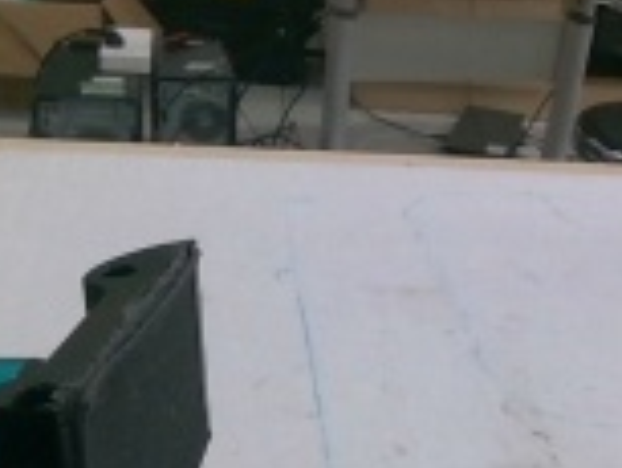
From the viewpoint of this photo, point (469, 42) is 2546 millimetres away.
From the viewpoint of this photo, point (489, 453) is 251 millimetres away.
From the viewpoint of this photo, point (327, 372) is 284 millimetres away.
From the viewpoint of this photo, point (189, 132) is 1689 millimetres away.
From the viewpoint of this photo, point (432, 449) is 251 millimetres away.
